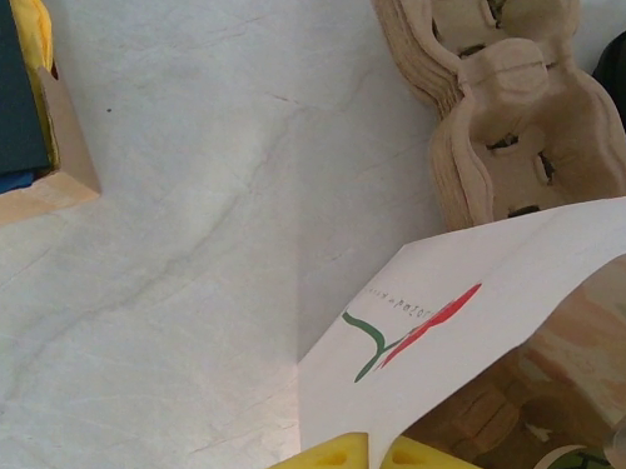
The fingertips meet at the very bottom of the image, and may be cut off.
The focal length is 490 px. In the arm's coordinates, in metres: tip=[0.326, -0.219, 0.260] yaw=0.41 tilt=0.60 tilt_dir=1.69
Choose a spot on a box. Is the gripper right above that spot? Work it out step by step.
Box: at (66, 185)
Going straight down, the gripper lands at: (296, 369)
Offset right in the picture ≈ -0.132 m
Offset up in the picture ≈ 0.108 m
Picture right, in the arm's axes = (cos(yaw), sin(yaw)) = (cos(0.41), sin(0.41)) = (0.917, 0.399)
Picture up, in the arm's axes = (-sin(yaw), cos(yaw)) = (-0.399, 0.917)
Move = offset right × picture right + offset up × picture up = -0.132 × (0.917, 0.399) + 0.108 × (-0.399, 0.917) = (-0.164, 0.046) m
New position = tip + move = (0.326, -0.219) + (-0.164, 0.046) = (0.162, -0.173) m
Length of the move = √((-0.164)² + 0.046²) = 0.170 m
Lined up (within 0.02 m)? 0.170 ≥ 0.02, so no
